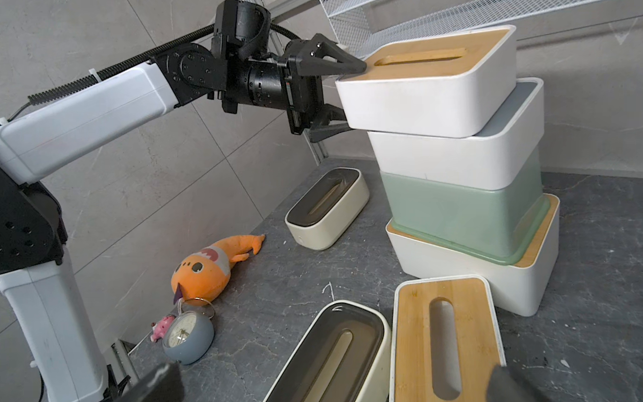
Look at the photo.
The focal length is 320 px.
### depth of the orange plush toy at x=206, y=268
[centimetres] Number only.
67.5

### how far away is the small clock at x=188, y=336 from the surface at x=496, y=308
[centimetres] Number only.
51.9

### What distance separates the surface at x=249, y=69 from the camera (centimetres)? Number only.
41.3

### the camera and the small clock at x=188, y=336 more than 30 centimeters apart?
yep

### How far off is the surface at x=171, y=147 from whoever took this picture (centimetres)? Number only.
78.1

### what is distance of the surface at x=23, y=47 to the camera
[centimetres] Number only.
60.3

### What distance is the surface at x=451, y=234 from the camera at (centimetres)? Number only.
40.4

